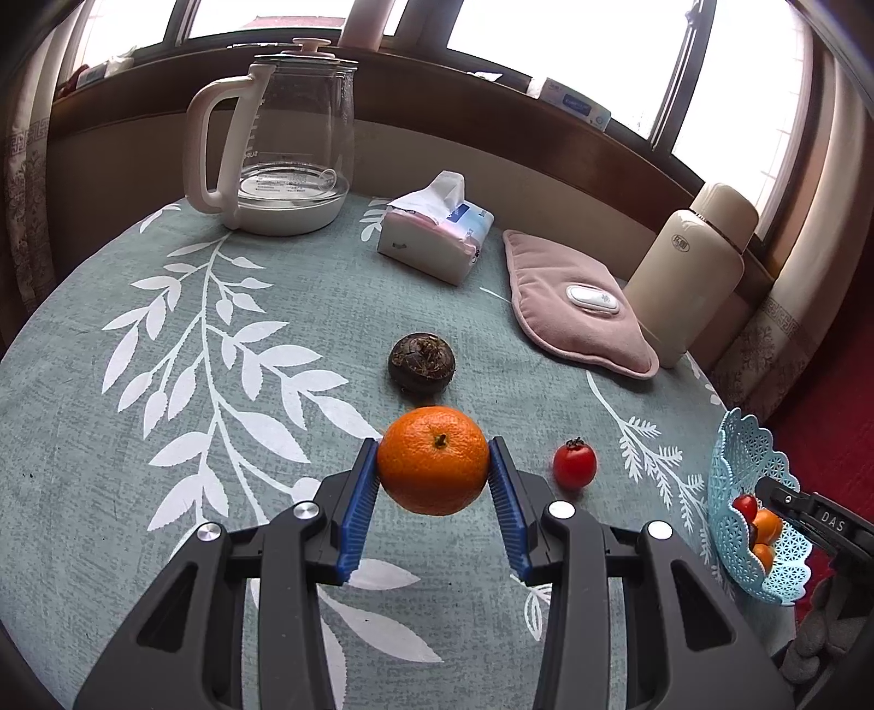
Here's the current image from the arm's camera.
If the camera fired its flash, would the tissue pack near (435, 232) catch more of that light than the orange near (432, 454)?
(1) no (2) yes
1
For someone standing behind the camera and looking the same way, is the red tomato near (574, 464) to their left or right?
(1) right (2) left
1
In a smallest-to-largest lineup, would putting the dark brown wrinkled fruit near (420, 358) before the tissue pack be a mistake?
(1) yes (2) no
2
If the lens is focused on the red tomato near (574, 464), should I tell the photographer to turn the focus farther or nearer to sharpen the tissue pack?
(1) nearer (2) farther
2
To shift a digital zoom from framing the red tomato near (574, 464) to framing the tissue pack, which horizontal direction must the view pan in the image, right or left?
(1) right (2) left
2
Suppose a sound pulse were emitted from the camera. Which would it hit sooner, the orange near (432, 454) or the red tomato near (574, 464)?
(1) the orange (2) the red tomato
1
